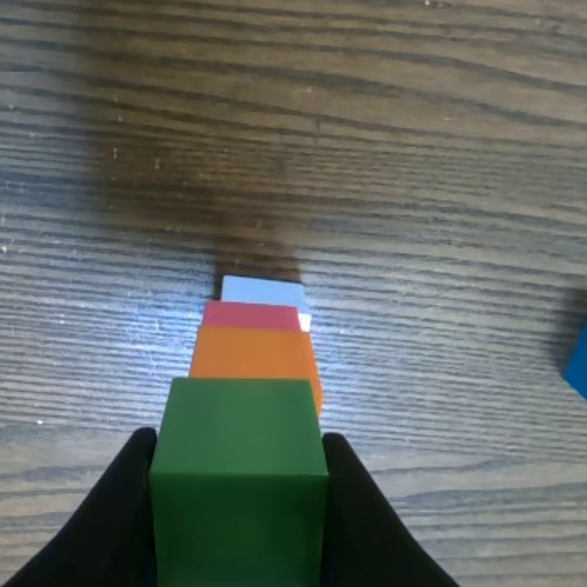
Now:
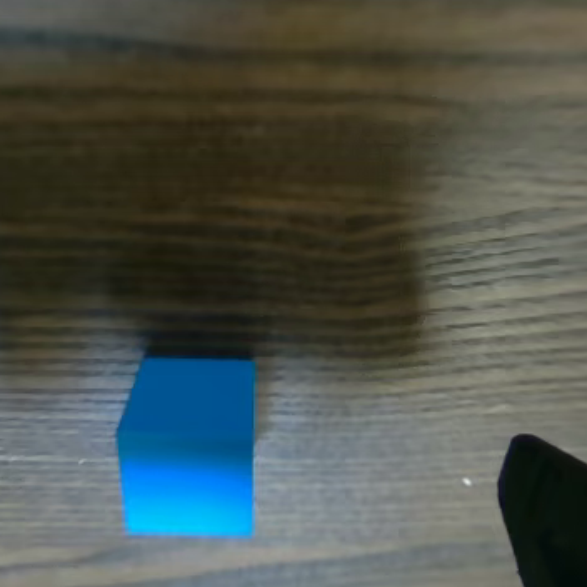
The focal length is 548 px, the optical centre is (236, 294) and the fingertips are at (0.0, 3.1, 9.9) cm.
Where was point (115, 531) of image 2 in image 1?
[506, 444]
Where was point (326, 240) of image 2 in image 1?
out of view
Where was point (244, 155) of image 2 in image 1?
out of view
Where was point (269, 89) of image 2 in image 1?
out of view
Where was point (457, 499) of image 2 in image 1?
out of view
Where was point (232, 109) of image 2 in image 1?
out of view
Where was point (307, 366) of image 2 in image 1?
out of view
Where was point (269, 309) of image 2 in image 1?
out of view
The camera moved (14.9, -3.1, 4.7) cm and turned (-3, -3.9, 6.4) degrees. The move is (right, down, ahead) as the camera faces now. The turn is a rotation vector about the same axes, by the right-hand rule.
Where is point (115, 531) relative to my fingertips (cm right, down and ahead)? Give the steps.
Same point in image 1: (506, 444)
Lens distortion: small
With the camera's turn undone = (506, 444) rotated by (3, 3.9, -6.4) degrees = (565, 385)
Parallax in x = 565 − 115 = 450 px
Pixels from centre = 565 − 236 = 329 px
Depth = (focal length × move right − pixels from centre × move ahead) ÷ parallax = (548 × 14.9 − 329 × 4.7) ÷ 450 = (8165.2 − 1546.3) ÷ 450 = 6618.9 ÷ 450 = 14.7 cm
Right of the camera = (x − centre x) × depth ÷ focal length = (115 − 236) × 14.7 ÷ 548 = -3.2 cm
Down from the camera = (y − centre y) × depth ÷ focal length = (531 − 294) × 14.7 ÷ 548 = 6.4 cm
Offset = (right, down, depth) − fingertips = (-3.2, 6.4, 14.7) − (0.0, 3.1, 9.9) = (-3.2, 3.3, 4.8) cm
Between the fingers? no
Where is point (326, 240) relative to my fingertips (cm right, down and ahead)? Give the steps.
Same point in image 1: out of view, so can't triangulate
Depth by eye ≈ 11.1 cm
Right of the camera = (x − centre x) × depth ÷ focal length = (326 − 236) × 11.1 ÷ 548 = 1.8 cm
Down from the camera = (y − centre y) × depth ÷ focal length = (240 − 294) × 11.1 ÷ 548 = -1.1 cm
Offset = (right, down, depth) − fingertips = (1.8, -1.1, 11.1) − (0.0, 3.1, 9.9) = (1.8, -4.2, 1.2) cm
Between the fingers? no
